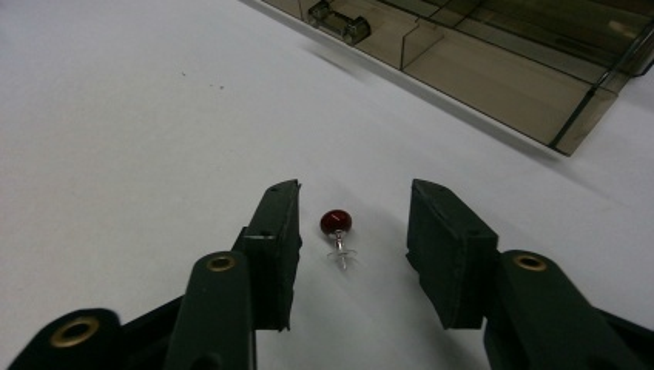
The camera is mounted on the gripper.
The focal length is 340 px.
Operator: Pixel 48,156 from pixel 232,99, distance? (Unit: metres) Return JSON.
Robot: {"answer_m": 0.09}
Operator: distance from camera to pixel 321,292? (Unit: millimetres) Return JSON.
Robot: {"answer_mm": 112}
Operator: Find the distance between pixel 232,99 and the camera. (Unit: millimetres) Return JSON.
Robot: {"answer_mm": 170}
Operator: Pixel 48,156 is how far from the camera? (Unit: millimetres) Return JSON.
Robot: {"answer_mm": 164}
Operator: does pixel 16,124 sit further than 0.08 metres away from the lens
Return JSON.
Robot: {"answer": true}
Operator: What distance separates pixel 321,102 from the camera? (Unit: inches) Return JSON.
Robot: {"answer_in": 6}
